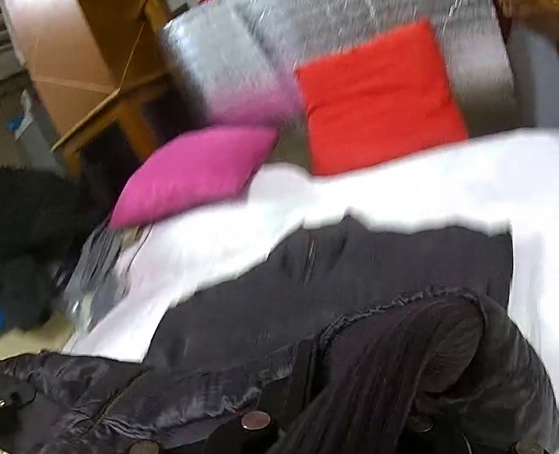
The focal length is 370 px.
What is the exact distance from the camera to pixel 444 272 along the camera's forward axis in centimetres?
36.2

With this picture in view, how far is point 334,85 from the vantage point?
88.3 centimetres

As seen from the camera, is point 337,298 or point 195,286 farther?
point 195,286

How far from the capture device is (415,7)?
0.77 m

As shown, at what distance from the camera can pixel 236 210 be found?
75.1 cm

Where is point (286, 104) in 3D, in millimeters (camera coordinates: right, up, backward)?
(12, 371, -1058)

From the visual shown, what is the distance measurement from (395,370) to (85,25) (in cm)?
120.5

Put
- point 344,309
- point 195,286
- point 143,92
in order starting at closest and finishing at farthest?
1. point 344,309
2. point 195,286
3. point 143,92

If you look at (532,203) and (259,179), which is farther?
(259,179)

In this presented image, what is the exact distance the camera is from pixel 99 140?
3.465 ft

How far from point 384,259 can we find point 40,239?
80.4 centimetres

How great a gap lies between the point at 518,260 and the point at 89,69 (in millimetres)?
1173

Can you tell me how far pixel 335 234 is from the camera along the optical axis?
547 millimetres

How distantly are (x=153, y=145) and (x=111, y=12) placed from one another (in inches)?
20.12

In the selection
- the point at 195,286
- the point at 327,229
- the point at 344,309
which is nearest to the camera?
the point at 344,309

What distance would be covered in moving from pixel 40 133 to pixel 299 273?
4.19 meters

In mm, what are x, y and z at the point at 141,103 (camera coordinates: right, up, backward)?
(-447, 393, -1057)

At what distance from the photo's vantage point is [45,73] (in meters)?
0.98

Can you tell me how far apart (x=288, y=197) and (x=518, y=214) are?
1.514ft

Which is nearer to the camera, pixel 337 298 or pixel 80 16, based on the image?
pixel 337 298

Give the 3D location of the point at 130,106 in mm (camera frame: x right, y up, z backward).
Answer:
(-470, 372, -1020)

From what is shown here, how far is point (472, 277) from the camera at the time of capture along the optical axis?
13.19 inches

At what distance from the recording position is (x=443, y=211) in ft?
1.66
